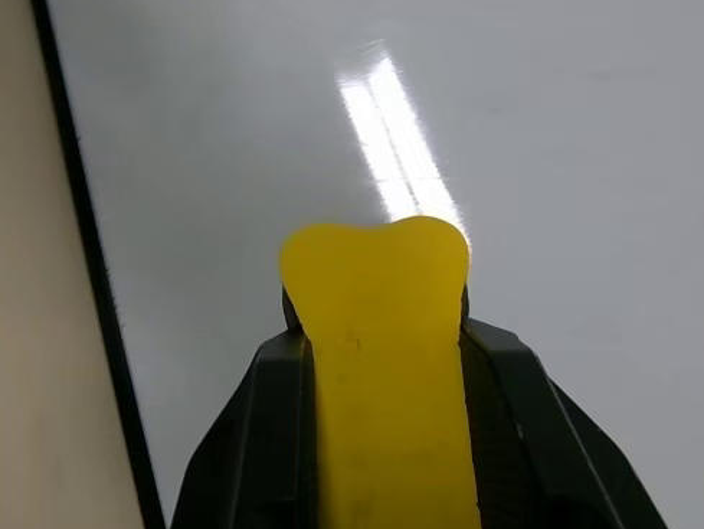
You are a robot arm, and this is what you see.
Looking through the camera, the spot at [314, 463] is about 7.5 cm away.
Seen from the camera, the spot at [373, 398] lies at a depth of 8.4 cm.
The estimated distance from the spot at [441, 251] to the eraser seen at [385, 381] is 2.4 cm.
The actual distance between the spot at [184, 502] and the spot at [367, 410] is close to 3.1 cm.
The depth of the eraser seen at [385, 381] is 8.5 cm.
